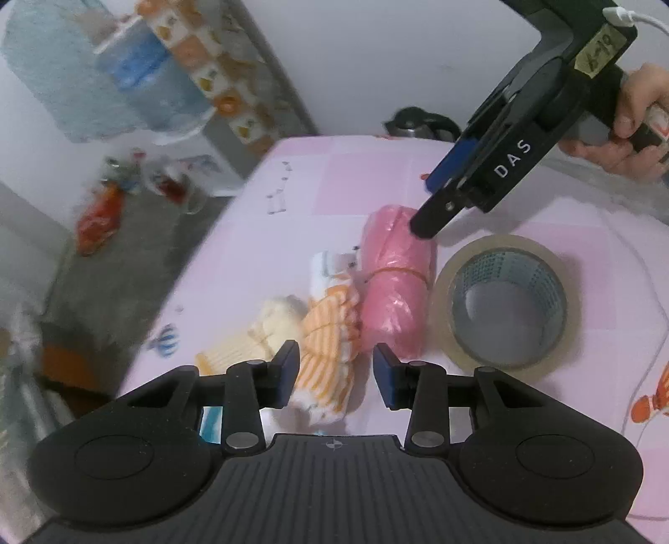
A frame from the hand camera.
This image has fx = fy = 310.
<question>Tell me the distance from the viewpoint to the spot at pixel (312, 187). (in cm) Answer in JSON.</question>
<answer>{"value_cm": 33.4}</answer>
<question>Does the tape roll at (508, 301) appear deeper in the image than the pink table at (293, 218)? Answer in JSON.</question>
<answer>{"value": false}</answer>
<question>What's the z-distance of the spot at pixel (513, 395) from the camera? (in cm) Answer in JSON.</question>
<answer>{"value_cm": 7.7}</answer>
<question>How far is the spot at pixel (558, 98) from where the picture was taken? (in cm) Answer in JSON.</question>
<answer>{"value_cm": 8.5}</answer>
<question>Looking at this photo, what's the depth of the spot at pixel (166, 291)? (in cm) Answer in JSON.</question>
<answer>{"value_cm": 105.2}</answer>
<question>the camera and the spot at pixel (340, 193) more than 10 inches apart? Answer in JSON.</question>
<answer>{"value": true}</answer>
